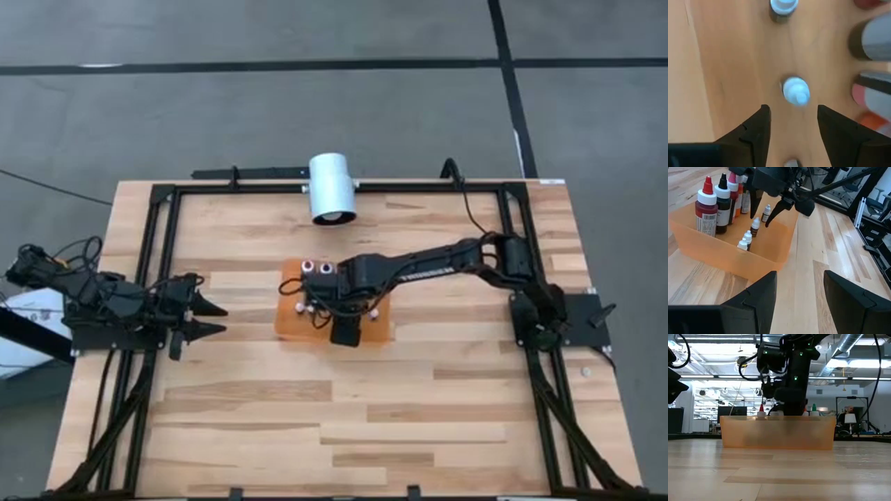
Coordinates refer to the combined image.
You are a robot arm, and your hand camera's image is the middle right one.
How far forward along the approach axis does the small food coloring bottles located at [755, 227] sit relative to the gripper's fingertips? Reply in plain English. Looking down the gripper's axis, the fingertips are behind the small food coloring bottles located at [755, 227] by 24.6 centimetres.
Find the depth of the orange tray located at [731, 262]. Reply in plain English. From where the picture was taken, the orange tray located at [731, 262] is about 24.5 centimetres away.
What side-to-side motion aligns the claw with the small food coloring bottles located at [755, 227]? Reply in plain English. Measured sideways from the fingers, the position of the small food coloring bottles located at [755, 227] is 8.5 centimetres to the left.
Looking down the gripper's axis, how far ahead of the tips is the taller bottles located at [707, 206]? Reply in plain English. The approach depth from the fingertips to the taller bottles located at [707, 206] is about 15.5 centimetres.
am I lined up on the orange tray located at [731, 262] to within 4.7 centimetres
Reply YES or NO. NO.
